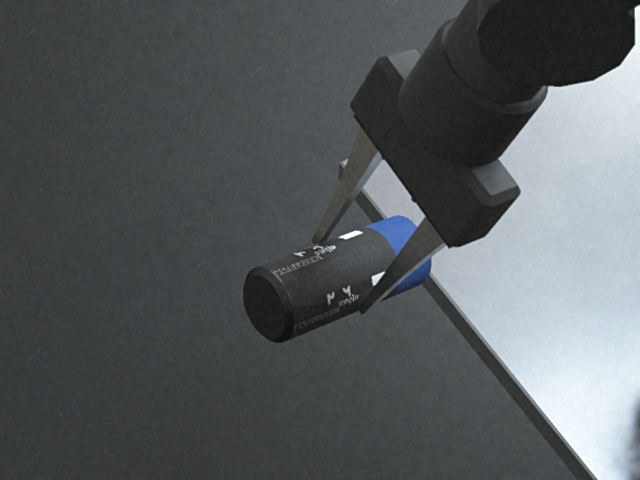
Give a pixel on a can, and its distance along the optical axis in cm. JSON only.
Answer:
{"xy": [326, 280], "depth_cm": 91.4}

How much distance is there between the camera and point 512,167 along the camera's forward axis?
1212 mm

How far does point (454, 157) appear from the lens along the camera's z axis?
0.796 m

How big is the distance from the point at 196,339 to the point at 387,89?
114.3 centimetres

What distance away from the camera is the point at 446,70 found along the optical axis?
76.5 cm

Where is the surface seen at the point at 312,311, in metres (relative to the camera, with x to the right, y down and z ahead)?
(-0.005, 0.047, 0.907)

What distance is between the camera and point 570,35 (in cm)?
70.6

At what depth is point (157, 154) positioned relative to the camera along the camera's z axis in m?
2.101

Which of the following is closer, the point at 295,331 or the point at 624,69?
the point at 295,331

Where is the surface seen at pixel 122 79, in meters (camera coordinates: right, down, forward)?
(-0.311, -0.253, 2.176)

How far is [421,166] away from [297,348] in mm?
1120

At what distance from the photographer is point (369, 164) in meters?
0.886

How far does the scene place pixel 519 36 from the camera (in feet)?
2.329

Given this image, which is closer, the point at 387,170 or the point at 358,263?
the point at 358,263

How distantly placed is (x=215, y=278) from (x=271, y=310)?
108.5cm

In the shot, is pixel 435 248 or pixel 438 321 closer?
pixel 435 248

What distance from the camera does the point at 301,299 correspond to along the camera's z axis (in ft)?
2.953

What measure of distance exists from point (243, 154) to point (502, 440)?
59.1 centimetres
